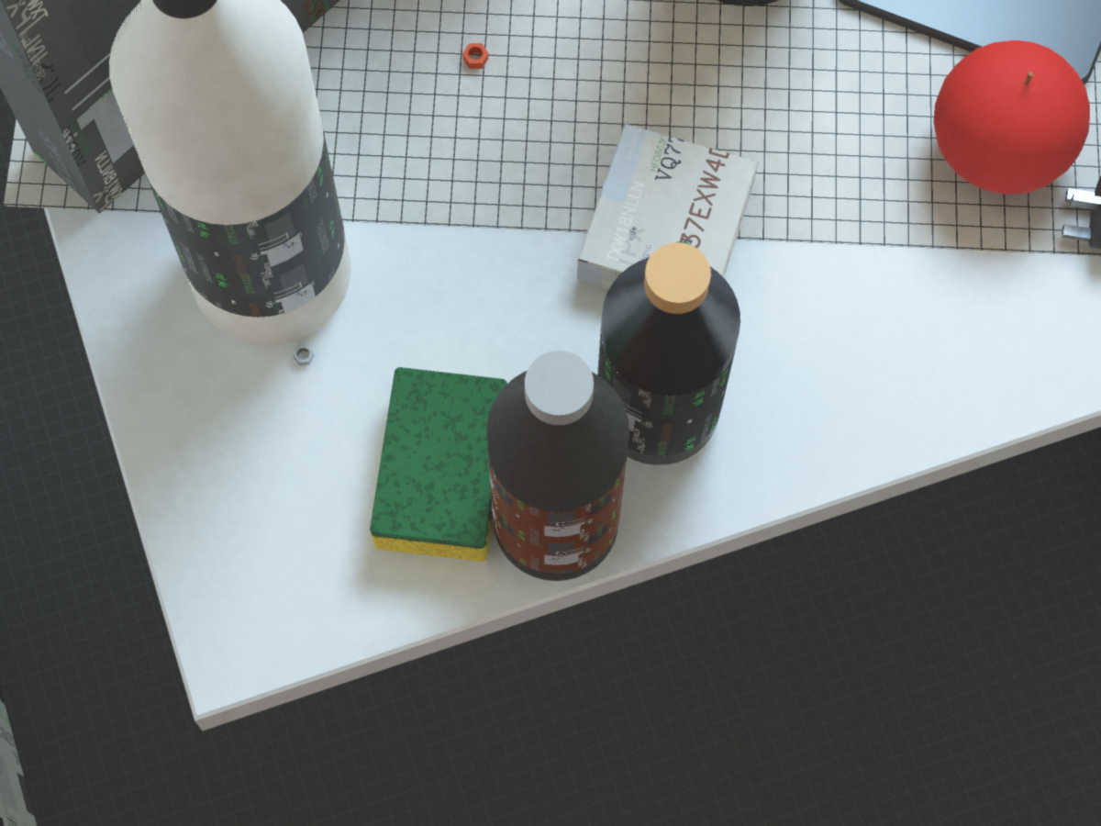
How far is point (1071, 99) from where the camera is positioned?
1.117 metres

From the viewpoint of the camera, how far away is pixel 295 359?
1138mm

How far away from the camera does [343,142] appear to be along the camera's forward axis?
1186 mm

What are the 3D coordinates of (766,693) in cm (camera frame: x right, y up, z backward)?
(19.1, -24.7, -185.7)

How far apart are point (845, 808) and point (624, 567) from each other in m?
0.796

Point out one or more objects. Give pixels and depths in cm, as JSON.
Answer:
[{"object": "box", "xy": [664, 204], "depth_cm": 114.3}, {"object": "bottle", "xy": [557, 467], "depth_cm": 95.1}]

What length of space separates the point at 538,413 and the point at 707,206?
26.6 centimetres

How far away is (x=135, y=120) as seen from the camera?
928 millimetres

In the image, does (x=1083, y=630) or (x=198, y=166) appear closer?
(x=198, y=166)

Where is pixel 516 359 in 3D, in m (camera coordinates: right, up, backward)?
(-0.019, 0.029, -1.142)

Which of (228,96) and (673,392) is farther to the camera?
(673,392)

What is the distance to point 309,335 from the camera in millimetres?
1147

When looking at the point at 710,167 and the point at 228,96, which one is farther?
the point at 710,167

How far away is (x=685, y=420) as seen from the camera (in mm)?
1060

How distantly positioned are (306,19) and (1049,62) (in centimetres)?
41.4

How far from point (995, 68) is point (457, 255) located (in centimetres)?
30.7

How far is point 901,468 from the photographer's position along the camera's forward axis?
3.682ft

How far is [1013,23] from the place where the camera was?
3.950 feet
